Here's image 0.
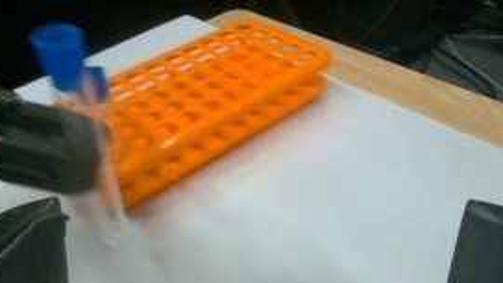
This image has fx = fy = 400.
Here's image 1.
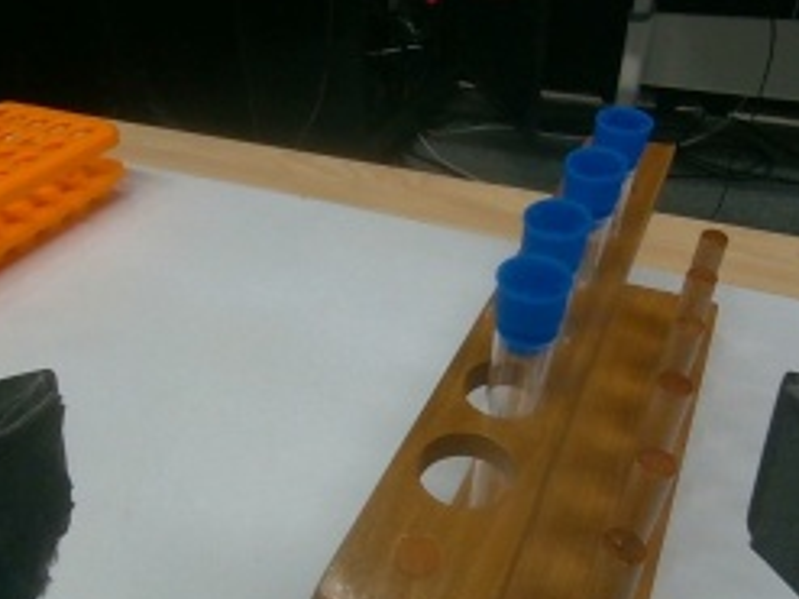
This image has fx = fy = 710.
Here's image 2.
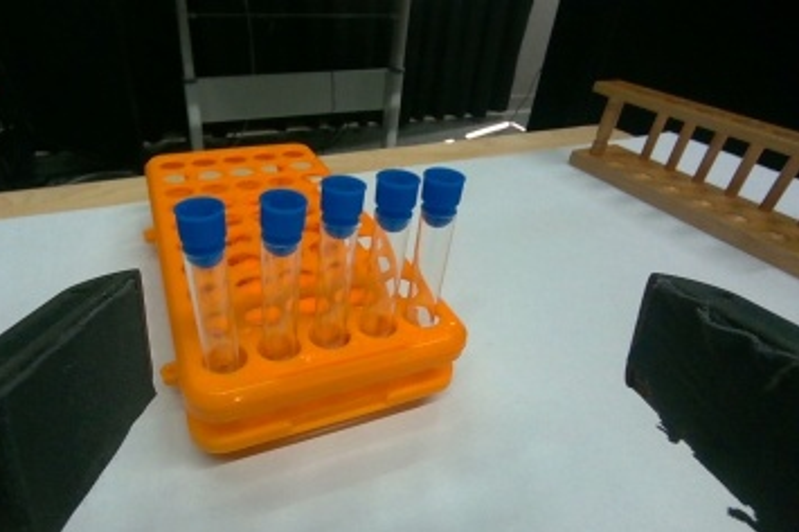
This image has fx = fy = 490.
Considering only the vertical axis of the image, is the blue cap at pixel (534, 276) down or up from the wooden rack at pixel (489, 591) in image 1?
up
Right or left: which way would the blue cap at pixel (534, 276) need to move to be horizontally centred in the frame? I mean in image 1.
left
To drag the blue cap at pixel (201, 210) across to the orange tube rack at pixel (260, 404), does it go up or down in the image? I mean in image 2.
down
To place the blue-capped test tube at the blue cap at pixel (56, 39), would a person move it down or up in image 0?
up
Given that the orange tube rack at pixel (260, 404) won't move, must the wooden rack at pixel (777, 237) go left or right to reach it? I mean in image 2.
left
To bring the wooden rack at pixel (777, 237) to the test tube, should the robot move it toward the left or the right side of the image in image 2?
left
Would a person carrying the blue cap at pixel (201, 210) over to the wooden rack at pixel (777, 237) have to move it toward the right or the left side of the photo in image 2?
right
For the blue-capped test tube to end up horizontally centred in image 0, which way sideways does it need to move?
right
